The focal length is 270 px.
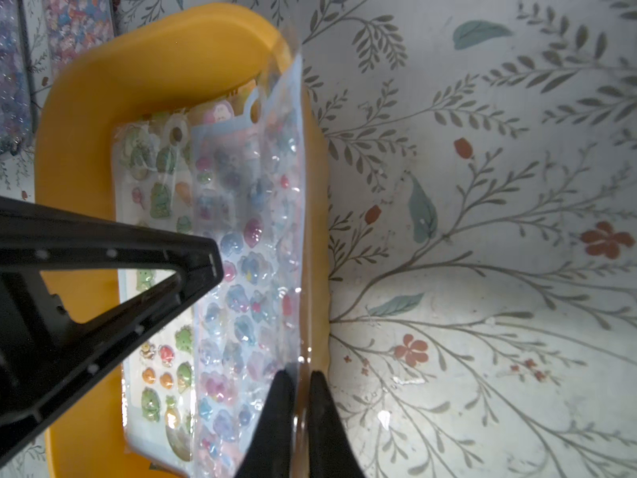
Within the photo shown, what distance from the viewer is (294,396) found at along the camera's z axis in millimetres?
77

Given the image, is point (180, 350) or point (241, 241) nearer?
point (241, 241)

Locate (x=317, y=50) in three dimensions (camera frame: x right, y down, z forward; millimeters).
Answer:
(-1, -99, 150)

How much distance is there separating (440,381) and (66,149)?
0.220 meters

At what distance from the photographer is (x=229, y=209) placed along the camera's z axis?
11.7 centimetres

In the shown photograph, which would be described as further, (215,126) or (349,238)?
(349,238)

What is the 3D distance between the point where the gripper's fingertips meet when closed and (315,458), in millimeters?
34

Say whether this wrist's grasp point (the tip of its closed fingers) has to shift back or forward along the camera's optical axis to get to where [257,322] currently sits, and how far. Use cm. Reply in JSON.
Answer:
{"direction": "forward", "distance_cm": 1.8}

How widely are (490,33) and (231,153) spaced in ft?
0.415

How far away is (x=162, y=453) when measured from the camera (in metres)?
0.149

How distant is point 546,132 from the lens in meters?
0.119

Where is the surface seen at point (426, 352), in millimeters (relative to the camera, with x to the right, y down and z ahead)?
(54, 53, 139)

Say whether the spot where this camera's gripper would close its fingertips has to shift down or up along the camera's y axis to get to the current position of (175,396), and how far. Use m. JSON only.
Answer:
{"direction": "down", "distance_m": 0.030}

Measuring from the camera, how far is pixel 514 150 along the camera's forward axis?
123mm

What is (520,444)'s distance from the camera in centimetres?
12.8

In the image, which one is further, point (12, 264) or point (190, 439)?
point (190, 439)

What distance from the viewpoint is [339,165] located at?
0.490 feet

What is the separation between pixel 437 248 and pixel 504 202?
0.110 ft

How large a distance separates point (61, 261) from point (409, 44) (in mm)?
164

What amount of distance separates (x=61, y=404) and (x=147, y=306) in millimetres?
32

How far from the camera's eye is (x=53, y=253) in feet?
0.226

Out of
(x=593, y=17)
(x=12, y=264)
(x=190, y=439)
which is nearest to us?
(x=12, y=264)

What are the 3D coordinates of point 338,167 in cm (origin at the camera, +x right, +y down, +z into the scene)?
(1.0, -3.7, 15.0)

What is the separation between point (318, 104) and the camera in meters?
0.151

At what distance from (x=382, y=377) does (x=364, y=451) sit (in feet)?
0.140

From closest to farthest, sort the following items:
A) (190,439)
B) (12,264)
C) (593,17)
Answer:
1. (12,264)
2. (593,17)
3. (190,439)

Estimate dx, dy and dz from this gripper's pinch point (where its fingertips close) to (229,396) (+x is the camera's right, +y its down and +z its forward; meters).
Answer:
(-0.037, 0.020, 0.028)
